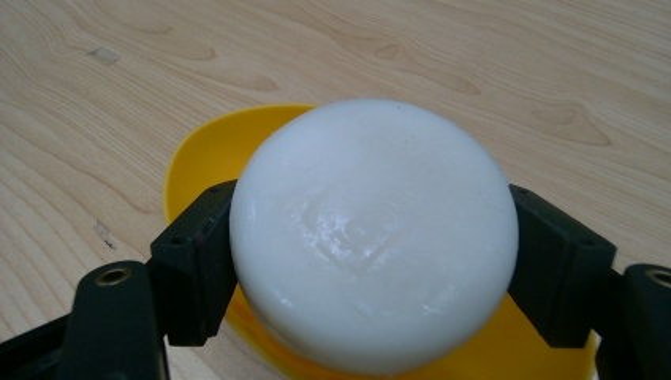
<question>The point at x=200, y=269 from the yellow plastic bowl at x=208, y=149, distance?</question>
<answer>2.3 inches</answer>
<question>Which lies at a shorter distance from the camera: the round white puck-like disc at x=372, y=238 or the point at x=76, y=91?</question>
<answer>The round white puck-like disc at x=372, y=238</answer>
<question>From the round white puck-like disc at x=372, y=238, how far is the point at x=451, y=331?</question>
<answer>0.9 inches</answer>
